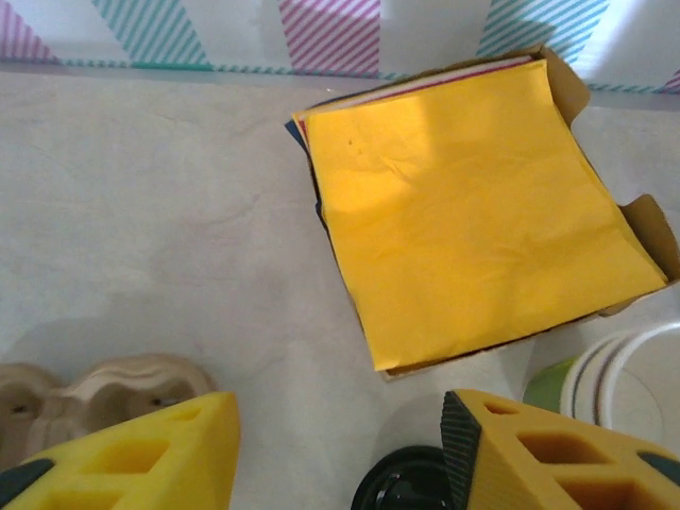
Need depth of the surface at (370, 412) from the camera. Answer in a sentence.
Its depth is about 307mm.
Estimate depth: the brown pulp carrier seen at (97, 394). Tell me briefly.
282mm from the camera.
distance the lid seen at (409, 483) and the brown pulp carrier seen at (97, 394)
Tell me briefly.
Around 215mm.
